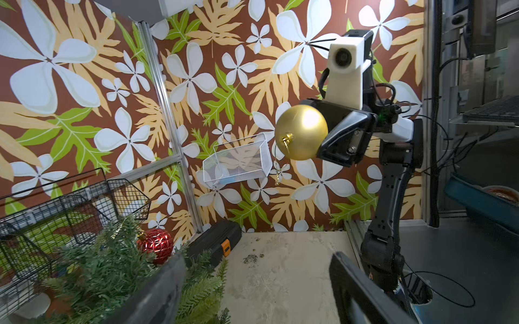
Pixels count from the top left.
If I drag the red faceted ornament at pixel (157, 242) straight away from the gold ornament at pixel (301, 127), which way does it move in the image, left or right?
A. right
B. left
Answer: B
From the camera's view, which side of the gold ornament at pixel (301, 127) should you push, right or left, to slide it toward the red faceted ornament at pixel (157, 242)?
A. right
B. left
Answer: A
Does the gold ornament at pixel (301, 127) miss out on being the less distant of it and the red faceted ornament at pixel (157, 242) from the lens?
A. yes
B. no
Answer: B
